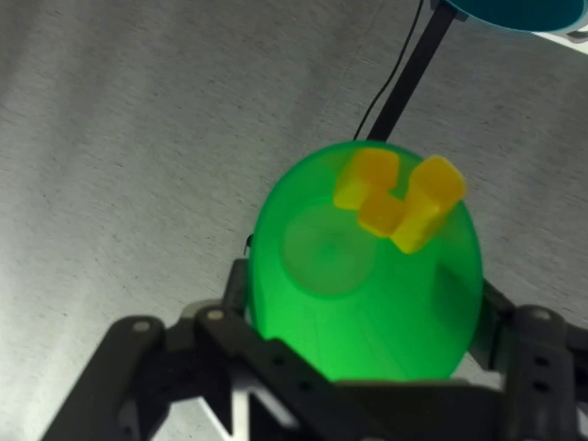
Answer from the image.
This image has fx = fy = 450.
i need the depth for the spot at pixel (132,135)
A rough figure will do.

118 cm

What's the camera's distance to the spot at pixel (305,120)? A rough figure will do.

104 cm

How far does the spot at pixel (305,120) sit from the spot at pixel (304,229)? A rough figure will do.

90 cm

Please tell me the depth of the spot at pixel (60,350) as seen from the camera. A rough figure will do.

128 cm

